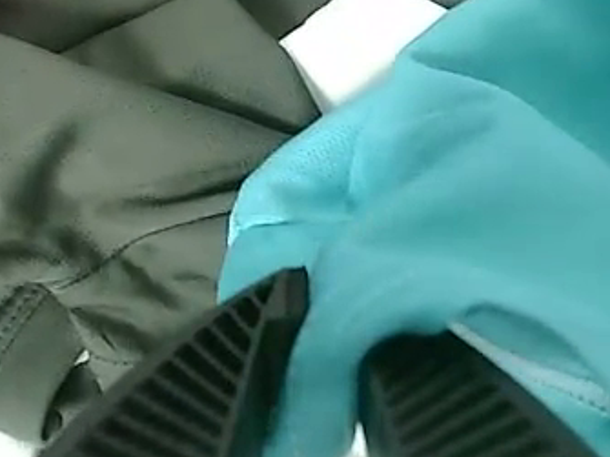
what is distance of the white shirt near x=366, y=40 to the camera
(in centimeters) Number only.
21.9
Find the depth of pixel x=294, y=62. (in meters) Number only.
0.217
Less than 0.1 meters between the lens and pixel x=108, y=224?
nope
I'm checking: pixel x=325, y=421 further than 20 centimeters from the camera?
nope
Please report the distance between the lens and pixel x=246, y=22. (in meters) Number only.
0.214
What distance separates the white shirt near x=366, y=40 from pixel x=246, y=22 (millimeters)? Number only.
33
